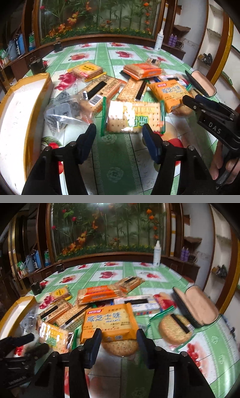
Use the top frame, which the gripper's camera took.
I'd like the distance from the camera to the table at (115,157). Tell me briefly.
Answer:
11.3 cm from the camera.
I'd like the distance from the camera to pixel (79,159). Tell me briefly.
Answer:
6.1 cm from the camera.
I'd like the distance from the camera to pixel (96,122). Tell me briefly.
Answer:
14.9 cm from the camera.
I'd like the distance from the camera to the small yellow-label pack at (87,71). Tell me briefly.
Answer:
22.0 cm from the camera.
